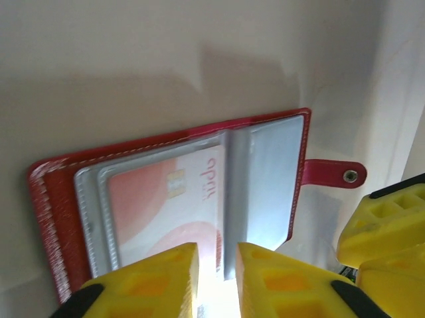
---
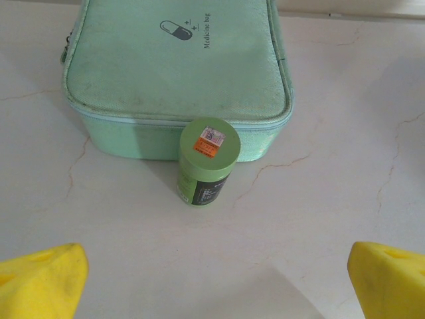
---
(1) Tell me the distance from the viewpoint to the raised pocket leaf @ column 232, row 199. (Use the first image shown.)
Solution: 13.5 centimetres.
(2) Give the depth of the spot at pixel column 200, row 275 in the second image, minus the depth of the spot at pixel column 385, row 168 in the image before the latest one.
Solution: -13.2 centimetres.
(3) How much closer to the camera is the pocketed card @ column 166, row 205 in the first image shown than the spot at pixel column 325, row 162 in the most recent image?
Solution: 23.6 centimetres.
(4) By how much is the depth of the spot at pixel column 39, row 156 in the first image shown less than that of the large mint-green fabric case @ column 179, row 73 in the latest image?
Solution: 17.2 centimetres.
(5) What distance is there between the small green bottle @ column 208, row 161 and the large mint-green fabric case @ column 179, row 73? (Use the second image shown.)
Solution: 10.2 centimetres.
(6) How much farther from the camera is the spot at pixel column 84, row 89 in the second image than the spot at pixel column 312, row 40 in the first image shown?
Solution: 6.6 centimetres.
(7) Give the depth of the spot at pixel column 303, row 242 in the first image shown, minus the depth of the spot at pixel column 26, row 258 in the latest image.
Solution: 16.6 centimetres.
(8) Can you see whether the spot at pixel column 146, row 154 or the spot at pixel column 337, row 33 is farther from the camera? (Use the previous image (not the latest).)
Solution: The spot at pixel column 337, row 33.
